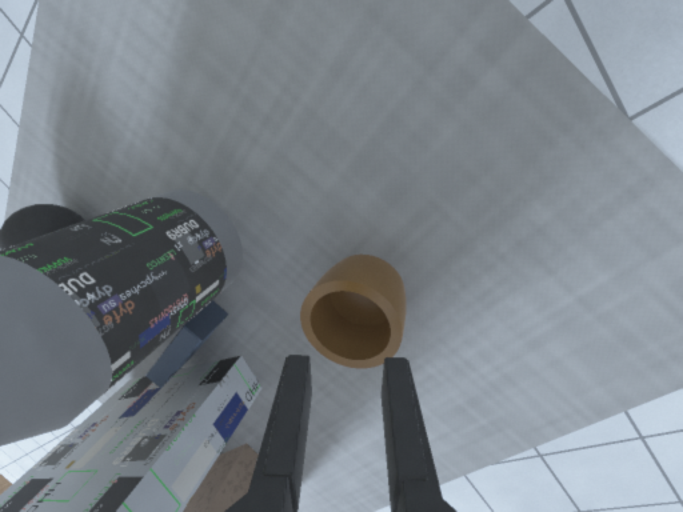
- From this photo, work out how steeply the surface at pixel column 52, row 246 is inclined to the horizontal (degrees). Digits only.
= 90
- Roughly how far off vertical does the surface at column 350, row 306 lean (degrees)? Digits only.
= 90
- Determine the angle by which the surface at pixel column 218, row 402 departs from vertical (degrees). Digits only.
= 0
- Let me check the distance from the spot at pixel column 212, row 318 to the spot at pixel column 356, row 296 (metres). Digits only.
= 0.09
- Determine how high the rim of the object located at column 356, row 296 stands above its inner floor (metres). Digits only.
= 0.02
